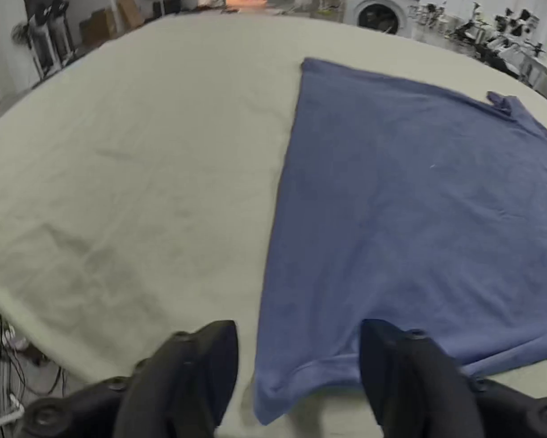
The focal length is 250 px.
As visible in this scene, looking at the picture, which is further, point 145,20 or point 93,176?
point 145,20

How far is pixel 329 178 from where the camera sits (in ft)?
0.760

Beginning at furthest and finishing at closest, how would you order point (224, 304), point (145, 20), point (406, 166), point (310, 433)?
1. point (145, 20)
2. point (406, 166)
3. point (224, 304)
4. point (310, 433)

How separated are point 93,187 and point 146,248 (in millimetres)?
107

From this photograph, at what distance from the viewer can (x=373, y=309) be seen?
0.523ft

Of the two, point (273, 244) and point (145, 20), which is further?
point (145, 20)

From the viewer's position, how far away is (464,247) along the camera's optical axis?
0.614 ft

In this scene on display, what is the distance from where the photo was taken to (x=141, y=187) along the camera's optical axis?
218 millimetres

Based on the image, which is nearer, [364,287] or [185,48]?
[364,287]

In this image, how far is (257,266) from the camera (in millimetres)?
179

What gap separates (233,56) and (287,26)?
1.327 feet

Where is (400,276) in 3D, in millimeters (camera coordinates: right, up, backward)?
(96, -44, -173)

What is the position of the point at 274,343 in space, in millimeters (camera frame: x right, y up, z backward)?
(-1, -78, -147)

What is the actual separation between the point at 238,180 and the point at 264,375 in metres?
0.160

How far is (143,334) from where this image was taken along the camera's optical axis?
5.69 inches

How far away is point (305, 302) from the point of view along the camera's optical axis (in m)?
0.163

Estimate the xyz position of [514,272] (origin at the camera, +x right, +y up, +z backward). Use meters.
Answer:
(0.235, -0.056, -0.169)

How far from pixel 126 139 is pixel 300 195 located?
0.716ft

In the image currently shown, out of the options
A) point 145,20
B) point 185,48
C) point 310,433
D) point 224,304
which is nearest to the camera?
point 310,433

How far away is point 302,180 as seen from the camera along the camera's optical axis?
0.751ft

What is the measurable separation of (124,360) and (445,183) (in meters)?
0.335

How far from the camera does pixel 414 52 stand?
0.612m

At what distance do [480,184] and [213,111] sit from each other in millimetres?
350
